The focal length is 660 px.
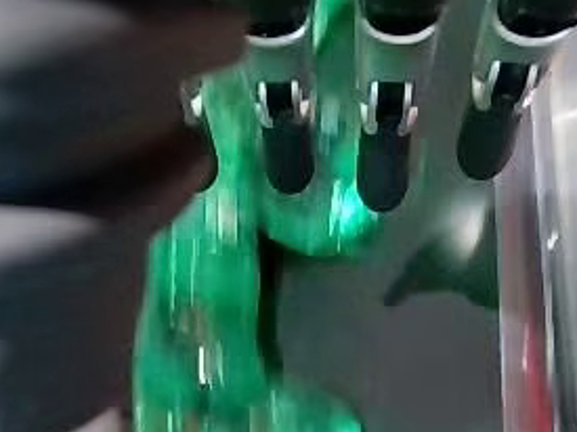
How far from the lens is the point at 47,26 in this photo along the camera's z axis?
0.048 meters

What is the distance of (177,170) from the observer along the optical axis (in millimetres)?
62

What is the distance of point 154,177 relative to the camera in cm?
6.0

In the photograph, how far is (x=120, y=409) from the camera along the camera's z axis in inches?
2.96

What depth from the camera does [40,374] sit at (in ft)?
0.207

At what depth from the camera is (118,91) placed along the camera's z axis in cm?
5.4

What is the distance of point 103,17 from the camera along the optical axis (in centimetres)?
5.0

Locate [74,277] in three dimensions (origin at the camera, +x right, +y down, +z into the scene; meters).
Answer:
(-0.019, 0.005, 0.058)

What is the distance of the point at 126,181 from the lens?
5.9 centimetres

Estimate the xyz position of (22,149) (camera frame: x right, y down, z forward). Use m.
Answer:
(-0.020, -0.005, 0.051)

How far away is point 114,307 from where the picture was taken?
6.4cm
